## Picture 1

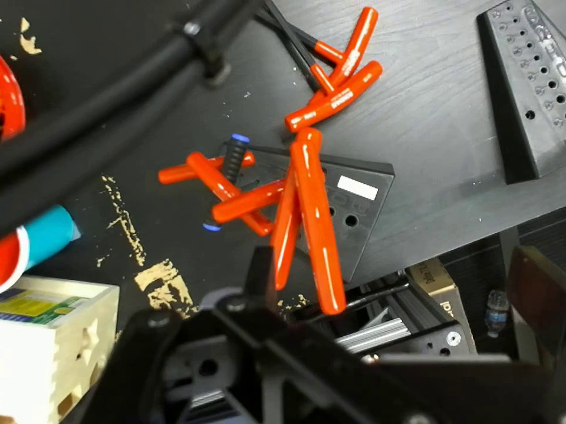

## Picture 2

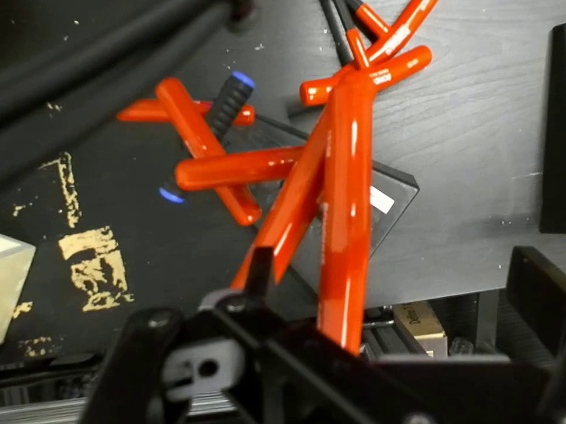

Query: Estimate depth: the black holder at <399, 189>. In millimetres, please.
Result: About 376 millimetres
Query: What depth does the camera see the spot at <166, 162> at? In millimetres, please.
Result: About 406 millimetres
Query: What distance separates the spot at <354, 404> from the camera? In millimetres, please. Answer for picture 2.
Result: About 73 millimetres
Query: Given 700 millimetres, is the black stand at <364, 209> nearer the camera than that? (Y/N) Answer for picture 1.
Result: Y
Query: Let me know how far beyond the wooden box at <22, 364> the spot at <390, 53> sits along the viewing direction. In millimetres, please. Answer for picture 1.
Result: About 115 millimetres
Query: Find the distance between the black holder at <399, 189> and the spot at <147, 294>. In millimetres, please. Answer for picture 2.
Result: About 254 millimetres
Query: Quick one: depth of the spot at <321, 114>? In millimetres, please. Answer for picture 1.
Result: About 470 millimetres
